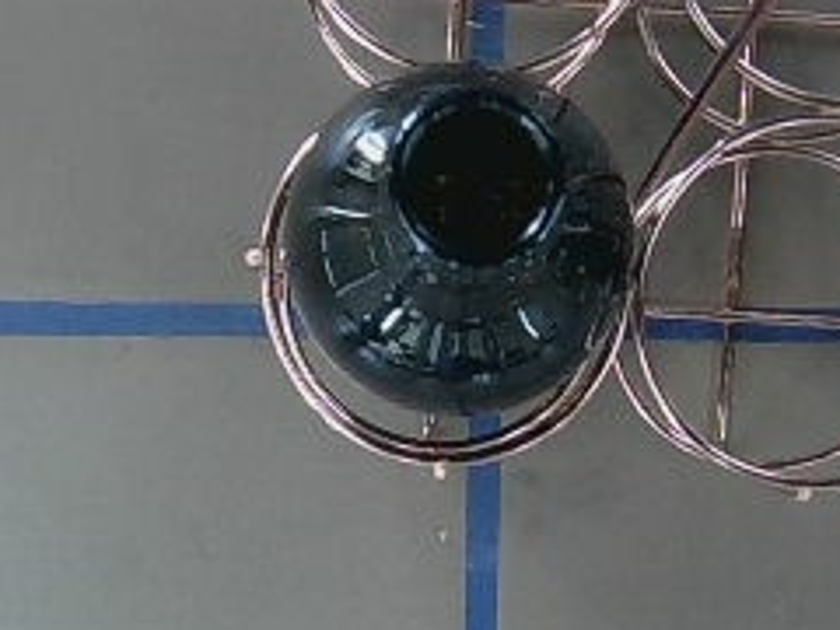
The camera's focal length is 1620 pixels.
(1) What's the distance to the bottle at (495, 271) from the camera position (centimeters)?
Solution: 26.3 cm
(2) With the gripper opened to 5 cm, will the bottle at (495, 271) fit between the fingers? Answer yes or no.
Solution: no
